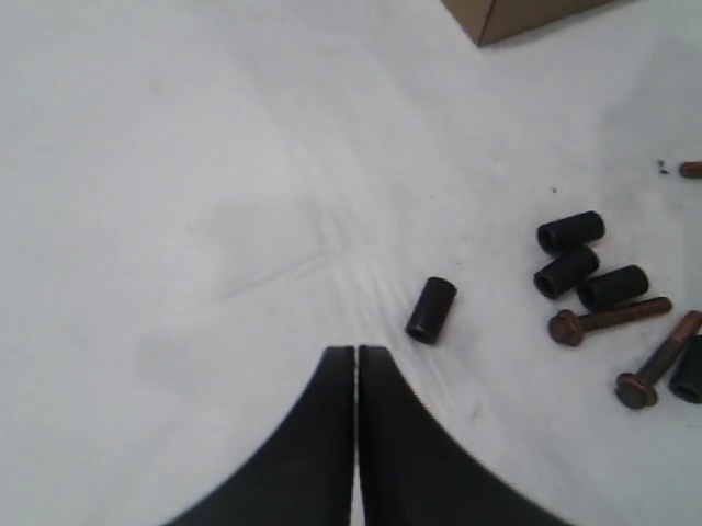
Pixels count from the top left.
how long is the lone sleeve seen at <430, 310> actually, not in the image
A. 0.7 cm
B. 2.1 cm
C. 3.6 cm
D. 1.2 cm
C.
